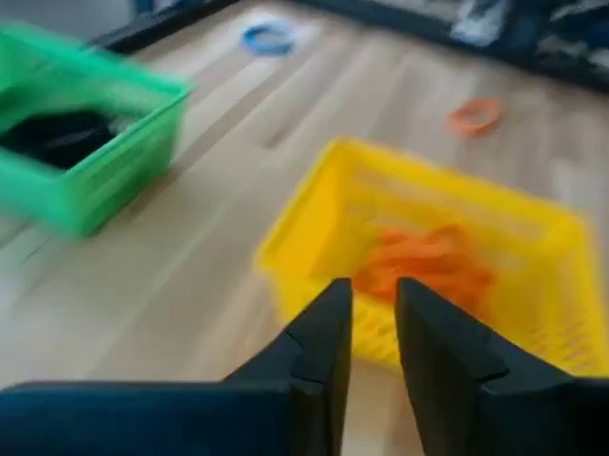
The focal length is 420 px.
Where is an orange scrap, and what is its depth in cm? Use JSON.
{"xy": [430, 258], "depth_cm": 23.2}
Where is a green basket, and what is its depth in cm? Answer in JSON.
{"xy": [4, 73], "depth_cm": 29.0}
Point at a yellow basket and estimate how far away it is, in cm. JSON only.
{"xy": [369, 189], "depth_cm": 25.9}
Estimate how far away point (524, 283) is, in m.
0.257
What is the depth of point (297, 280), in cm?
17.2
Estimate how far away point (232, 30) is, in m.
0.483
